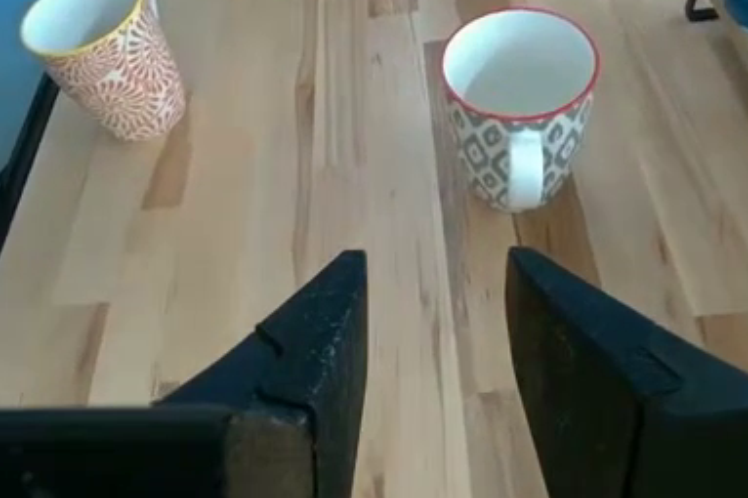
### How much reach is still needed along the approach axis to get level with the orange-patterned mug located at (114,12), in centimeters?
36.9 centimeters

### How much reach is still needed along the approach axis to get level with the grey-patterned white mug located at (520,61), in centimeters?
27.8 centimeters

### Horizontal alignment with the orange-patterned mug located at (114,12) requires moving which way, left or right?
Left

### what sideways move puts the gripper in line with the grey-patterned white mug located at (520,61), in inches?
2.9 inches right

